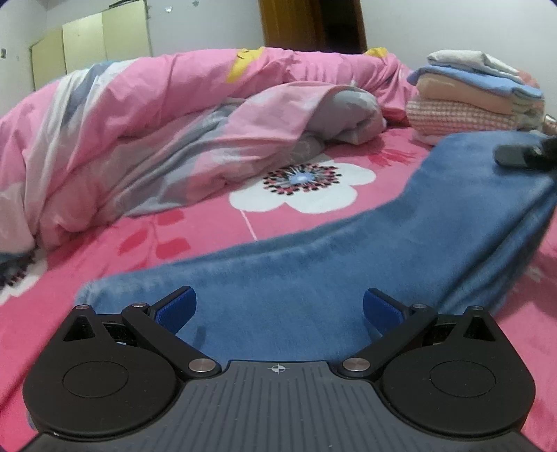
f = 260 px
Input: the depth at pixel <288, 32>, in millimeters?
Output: 1924 mm
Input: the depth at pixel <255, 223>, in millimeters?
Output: 331 mm
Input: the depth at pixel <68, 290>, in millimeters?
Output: 236 mm
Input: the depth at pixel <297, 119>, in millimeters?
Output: 436 mm
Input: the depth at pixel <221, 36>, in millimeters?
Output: 1934 mm
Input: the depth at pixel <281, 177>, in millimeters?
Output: 449 mm
